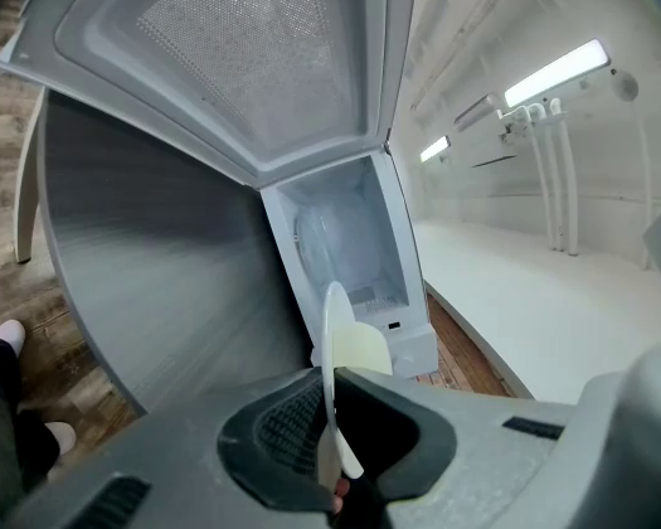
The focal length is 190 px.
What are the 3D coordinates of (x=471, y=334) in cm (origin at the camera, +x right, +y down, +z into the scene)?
(79.5, 38.5, 88.8)

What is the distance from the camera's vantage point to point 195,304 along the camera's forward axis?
0.510 ft

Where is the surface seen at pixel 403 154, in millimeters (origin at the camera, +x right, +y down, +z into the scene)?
(1812, -2760, 4247)

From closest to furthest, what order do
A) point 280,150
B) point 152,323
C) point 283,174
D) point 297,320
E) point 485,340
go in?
point 152,323
point 280,150
point 283,174
point 297,320
point 485,340

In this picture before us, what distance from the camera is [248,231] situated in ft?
0.945

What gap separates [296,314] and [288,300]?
0.036 metres

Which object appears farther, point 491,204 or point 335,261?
point 491,204

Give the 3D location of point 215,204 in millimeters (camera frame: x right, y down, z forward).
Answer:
(-148, -79, 220)

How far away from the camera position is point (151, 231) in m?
0.125

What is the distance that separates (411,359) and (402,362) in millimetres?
17

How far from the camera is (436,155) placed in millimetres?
3178

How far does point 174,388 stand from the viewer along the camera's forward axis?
4.06 inches

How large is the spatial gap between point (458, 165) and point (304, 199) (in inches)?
129.56

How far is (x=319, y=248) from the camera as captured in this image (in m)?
0.544

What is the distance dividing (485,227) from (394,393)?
3425 millimetres

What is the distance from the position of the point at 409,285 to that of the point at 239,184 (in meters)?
0.345

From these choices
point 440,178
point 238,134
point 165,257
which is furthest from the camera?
point 440,178

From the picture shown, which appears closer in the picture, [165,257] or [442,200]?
[165,257]

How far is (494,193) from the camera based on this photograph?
217.6 centimetres

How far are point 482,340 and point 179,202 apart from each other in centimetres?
120.5

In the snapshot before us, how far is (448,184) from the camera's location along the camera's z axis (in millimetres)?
3364

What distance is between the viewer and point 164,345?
0.362ft

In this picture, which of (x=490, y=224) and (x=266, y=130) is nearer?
(x=266, y=130)
